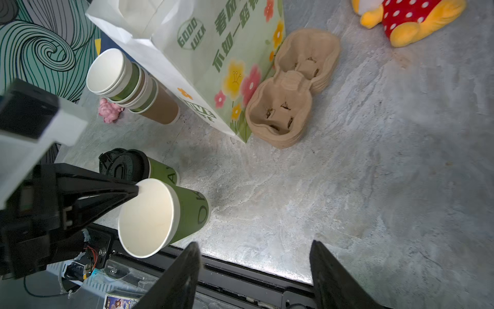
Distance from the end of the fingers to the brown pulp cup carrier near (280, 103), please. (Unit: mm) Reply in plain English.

Distance from the claw tips to the brown pulp cup carrier near (280, 103) is estimated at 290 millimeters.

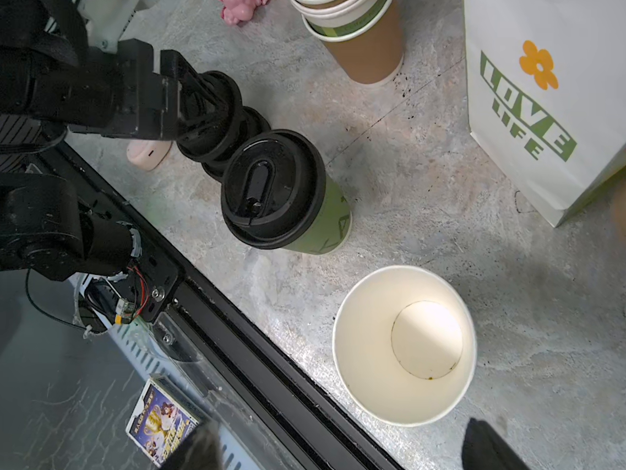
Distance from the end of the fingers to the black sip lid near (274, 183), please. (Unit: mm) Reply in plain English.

Distance from the claw tips to the black sip lid near (274, 183) is estimated at 198 millimeters.

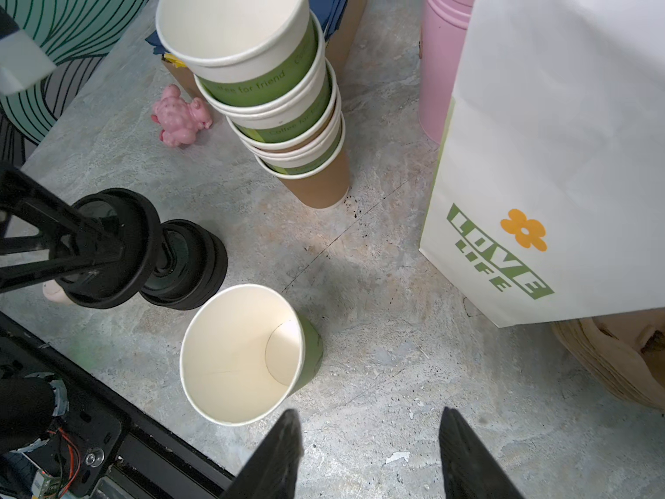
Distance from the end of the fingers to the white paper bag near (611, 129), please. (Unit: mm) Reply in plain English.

Distance from the claw tips to the white paper bag near (611, 129) is estimated at 108 millimeters.

